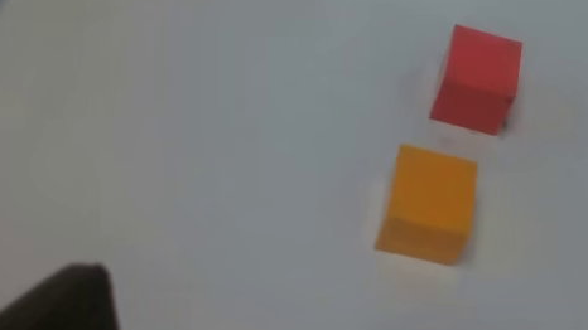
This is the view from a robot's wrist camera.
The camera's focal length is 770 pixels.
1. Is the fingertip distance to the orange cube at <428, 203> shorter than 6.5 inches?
no
